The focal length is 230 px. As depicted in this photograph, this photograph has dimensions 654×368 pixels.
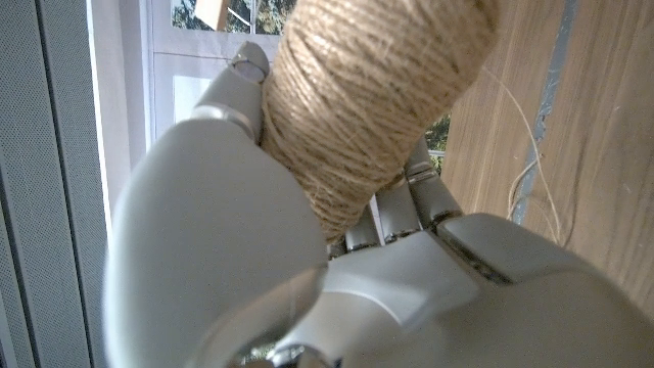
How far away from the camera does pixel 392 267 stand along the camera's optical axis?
0.208 feet

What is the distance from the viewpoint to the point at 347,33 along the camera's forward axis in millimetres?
62

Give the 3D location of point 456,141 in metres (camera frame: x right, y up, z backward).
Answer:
(0.291, 0.096, -0.493)

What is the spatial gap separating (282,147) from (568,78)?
0.345 meters

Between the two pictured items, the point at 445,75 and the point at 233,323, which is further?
the point at 445,75

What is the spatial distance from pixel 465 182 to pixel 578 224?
0.221 m

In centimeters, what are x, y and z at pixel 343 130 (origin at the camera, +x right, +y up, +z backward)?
(0.7, 1.7, -7.2)

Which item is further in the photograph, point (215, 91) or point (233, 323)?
point (215, 91)

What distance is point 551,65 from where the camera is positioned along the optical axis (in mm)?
270

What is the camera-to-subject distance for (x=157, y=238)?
0.044 metres

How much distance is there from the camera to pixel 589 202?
21.7 cm

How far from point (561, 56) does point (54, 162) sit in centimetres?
163.0

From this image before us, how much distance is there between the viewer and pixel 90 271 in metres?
1.129

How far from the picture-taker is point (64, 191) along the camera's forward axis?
1048 millimetres

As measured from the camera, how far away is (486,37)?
64mm

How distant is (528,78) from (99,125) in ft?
2.964

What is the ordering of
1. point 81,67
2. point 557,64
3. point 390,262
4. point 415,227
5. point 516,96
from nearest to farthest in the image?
point 390,262 < point 415,227 < point 557,64 < point 516,96 < point 81,67
